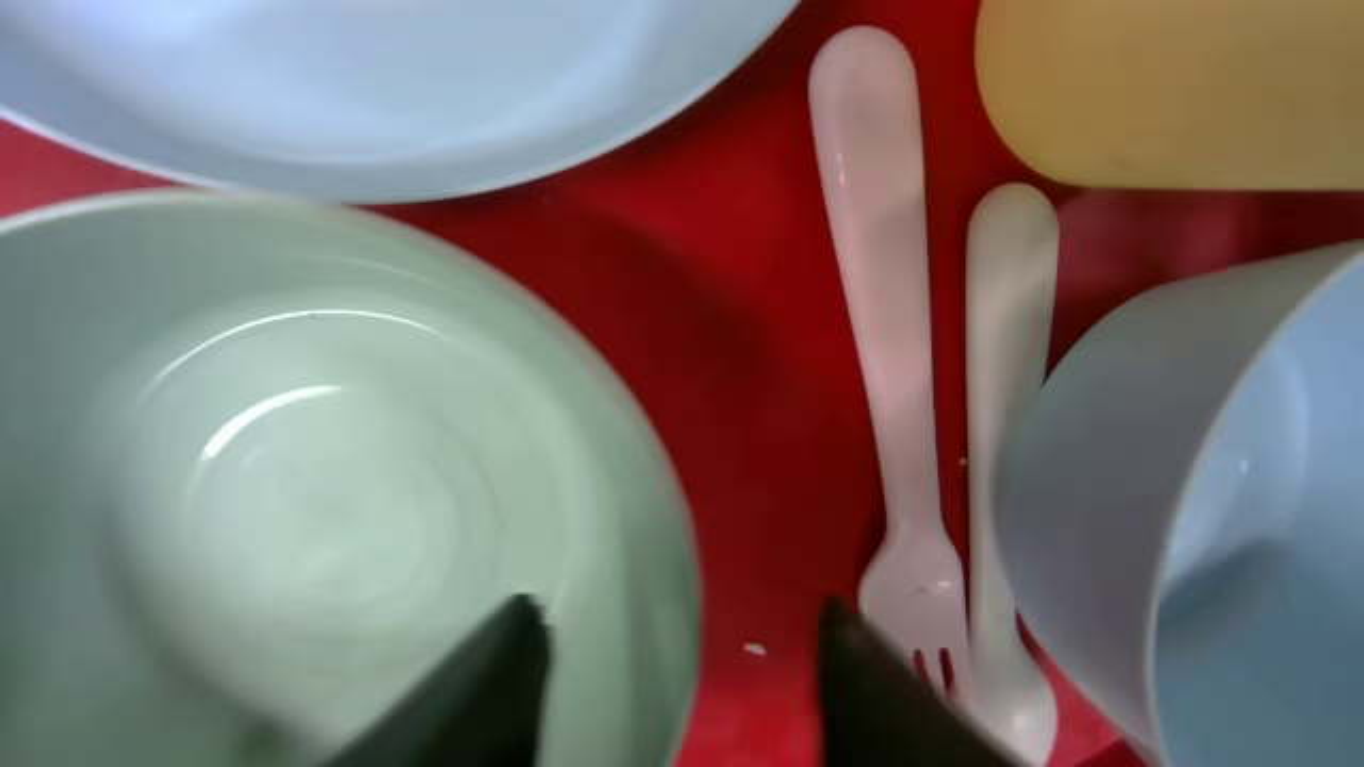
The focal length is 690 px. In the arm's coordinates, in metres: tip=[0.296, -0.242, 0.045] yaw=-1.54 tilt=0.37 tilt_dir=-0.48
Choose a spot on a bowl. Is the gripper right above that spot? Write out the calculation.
Bowl: pixel (329, 448)
Where the gripper would land: (635, 520)
Error right in the image ≈ -0.058 m
Error up in the image ≈ 0.016 m
Image right, in the arm's axes = (cos(yaw), sin(yaw)) = (cos(-1.54), sin(-1.54)) = (0.031, -1.000)
Image up, in the arm's axes = (-sin(yaw), cos(yaw)) = (1.000, 0.031)
Move = error right × image right + error up × image up = -0.058 × (0.031, -1.000) + 0.016 × (1.000, 0.031) = (0.014, 0.058) m
Goal = tip + move = (0.296, -0.242) + (0.014, 0.058) = (0.310, -0.184) m
Distance to move = √(0.014² + 0.058²) = 0.060 m
Lined up (within 0.02 m)? 0.060 ≥ 0.02, so no
